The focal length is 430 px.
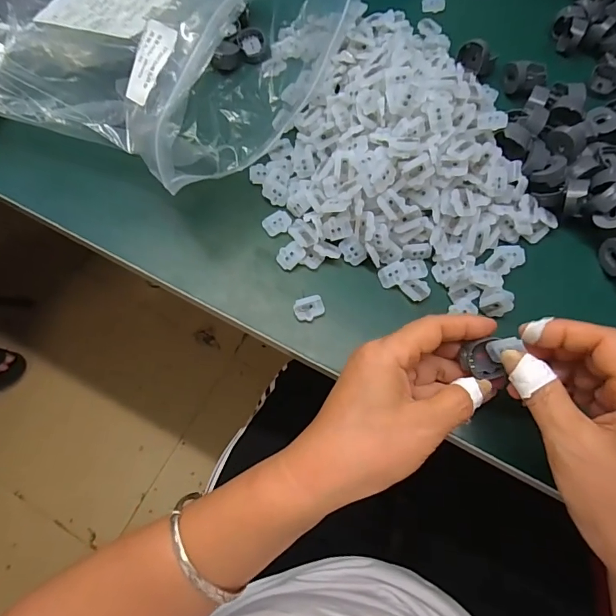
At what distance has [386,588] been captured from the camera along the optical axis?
15.42 inches

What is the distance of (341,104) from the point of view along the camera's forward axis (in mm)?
345

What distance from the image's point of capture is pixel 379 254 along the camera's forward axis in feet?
1.076

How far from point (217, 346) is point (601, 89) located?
896 mm

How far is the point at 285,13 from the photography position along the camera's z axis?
15.81 inches

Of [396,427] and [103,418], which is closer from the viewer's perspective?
[396,427]

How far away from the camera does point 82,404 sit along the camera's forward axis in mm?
1024

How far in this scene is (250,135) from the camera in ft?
1.250

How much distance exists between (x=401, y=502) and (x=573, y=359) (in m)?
0.343

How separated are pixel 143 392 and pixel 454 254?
90.4 cm

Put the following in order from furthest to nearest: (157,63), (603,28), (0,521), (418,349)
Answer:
(0,521) → (603,28) → (157,63) → (418,349)

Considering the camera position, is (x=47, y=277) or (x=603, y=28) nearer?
(x=603, y=28)

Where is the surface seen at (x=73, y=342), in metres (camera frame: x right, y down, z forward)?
(-0.576, 0.083, 1.053)

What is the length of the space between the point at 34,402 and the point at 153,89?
996 millimetres

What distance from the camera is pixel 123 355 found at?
41.06 inches

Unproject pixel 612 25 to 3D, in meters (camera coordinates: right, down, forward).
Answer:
(0.276, -0.256, 0.390)

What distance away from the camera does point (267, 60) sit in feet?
1.341

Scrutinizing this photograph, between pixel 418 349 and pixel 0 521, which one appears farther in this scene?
pixel 0 521

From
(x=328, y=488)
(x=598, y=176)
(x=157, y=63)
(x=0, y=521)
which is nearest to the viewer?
(x=328, y=488)

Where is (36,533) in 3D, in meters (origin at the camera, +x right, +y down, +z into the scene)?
(-0.617, 0.510, 0.974)

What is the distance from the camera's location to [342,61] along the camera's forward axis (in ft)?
1.265

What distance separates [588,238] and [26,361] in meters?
1.166

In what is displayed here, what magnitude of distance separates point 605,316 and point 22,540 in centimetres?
119.3
